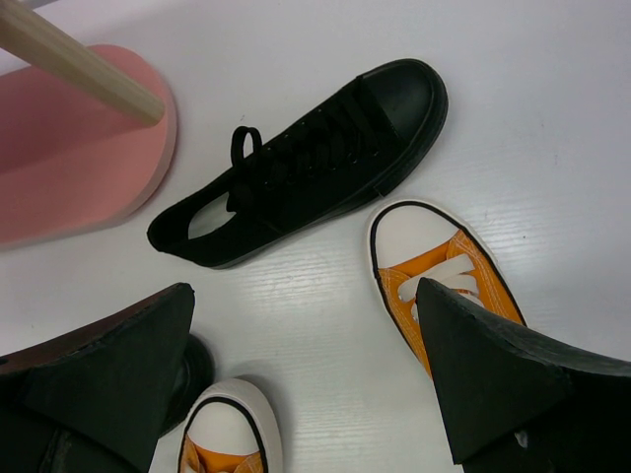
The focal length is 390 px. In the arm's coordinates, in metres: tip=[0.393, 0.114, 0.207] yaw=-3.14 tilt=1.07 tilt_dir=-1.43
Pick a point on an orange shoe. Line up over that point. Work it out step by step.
Orange shoe: pixel (419, 236)
Spot straight below the gripper: (366, 299)
Offset right in the picture: about 0.044 m
Offset up in the picture: about 0.041 m
Picture right, in the arm's axes = (cos(yaw), sin(yaw)) = (cos(-3.14), sin(-3.14)) = (-1.000, -0.002)
Picture up, in the arm's axes = (-sin(yaw), cos(yaw)) = (0.002, -1.000)
Move = offset right * picture right + offset up * picture up = 0.044 * (-1.000, -0.002) + 0.041 * (0.002, -1.000) = (-0.044, -0.041) m
Goal = tip + move = (0.393, 0.114) + (-0.044, -0.041) = (0.349, 0.073) m
Distance to move = sqrt((-0.044)^2 + (-0.041)^2) = 0.060 m
Already lined up (within 0.02 m)? 0.060 >= 0.02, so no
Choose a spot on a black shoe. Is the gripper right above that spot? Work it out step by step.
Black shoe: pixel (306, 167)
Spot straight below the gripper: (366, 299)
Offset right in the picture: about -0.031 m
Offset up in the picture: about 0.092 m
Picture right, in the arm's axes = (cos(yaw), sin(yaw)) = (cos(-3.14), sin(-3.14)) = (-1.000, -0.002)
Picture up, in the arm's axes = (-sin(yaw), cos(yaw)) = (0.002, -1.000)
Move = offset right * picture right + offset up * picture up = -0.031 * (-1.000, -0.002) + 0.092 * (0.002, -1.000) = (0.031, -0.092) m
Goal = tip + move = (0.393, 0.114) + (0.031, -0.092) = (0.424, 0.022) m
Distance to move = sqrt(0.031^2 + (-0.092)^2) = 0.097 m
Lined up (within 0.02 m)? 0.097 >= 0.02, so no
